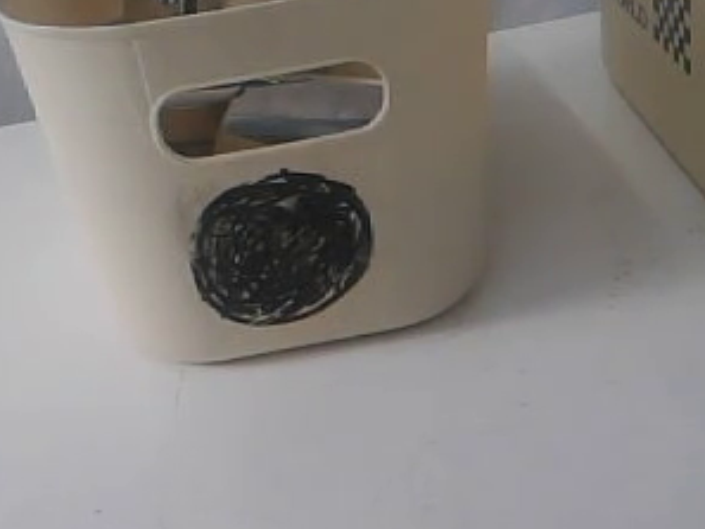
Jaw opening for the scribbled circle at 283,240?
6.8 cm

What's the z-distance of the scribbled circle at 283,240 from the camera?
43.3 cm

